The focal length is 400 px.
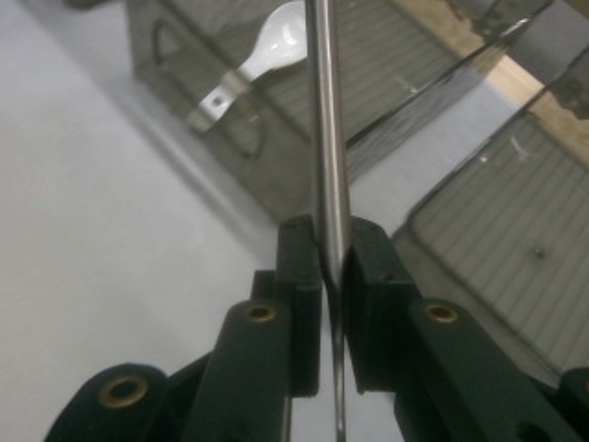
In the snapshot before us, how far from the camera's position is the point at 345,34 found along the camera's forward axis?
329 millimetres

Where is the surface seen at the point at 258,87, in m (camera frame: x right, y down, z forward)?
(-0.016, -0.058, 0.174)

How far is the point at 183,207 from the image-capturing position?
0.22 meters

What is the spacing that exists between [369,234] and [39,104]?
0.741 feet

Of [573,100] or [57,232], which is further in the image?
[573,100]

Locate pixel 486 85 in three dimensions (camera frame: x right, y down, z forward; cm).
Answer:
(16.9, -11.9, 35.0)

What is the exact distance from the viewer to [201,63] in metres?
0.19

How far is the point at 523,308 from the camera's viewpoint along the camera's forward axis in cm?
25.0

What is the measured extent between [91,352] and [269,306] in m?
0.15

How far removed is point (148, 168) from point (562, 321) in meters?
0.27

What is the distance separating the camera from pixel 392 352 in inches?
3.00

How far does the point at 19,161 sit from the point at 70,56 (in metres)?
0.08

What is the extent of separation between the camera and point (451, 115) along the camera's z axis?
31.9cm

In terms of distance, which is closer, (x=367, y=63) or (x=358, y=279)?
(x=358, y=279)

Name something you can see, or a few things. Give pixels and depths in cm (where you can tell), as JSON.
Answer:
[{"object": "white spoon", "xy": [271, 46], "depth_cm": 27.8}, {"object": "thin metal rod", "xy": [326, 139]}]

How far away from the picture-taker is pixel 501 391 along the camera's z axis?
0.171ft

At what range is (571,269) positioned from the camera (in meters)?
0.28

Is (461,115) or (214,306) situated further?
(461,115)
